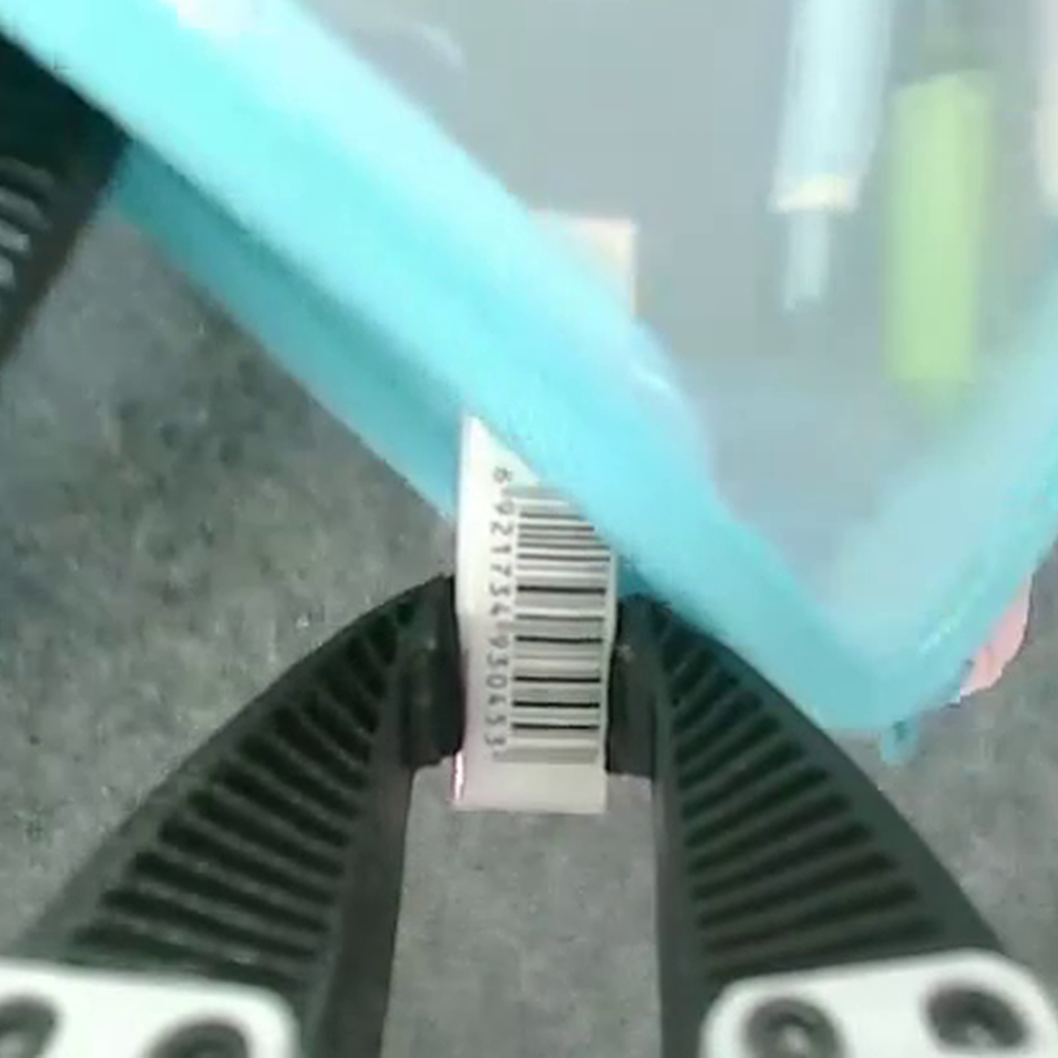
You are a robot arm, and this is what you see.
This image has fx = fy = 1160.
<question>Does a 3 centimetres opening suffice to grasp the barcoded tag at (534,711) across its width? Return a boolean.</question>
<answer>true</answer>
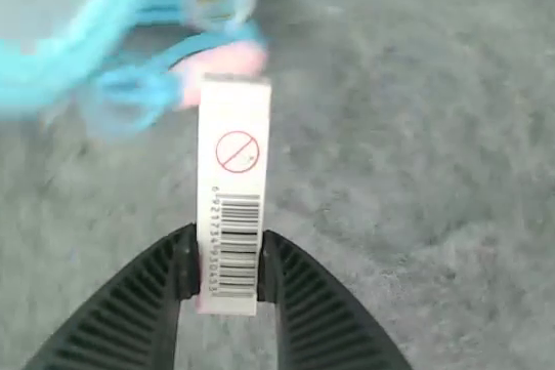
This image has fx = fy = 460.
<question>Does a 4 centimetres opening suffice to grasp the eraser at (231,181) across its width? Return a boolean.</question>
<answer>true</answer>
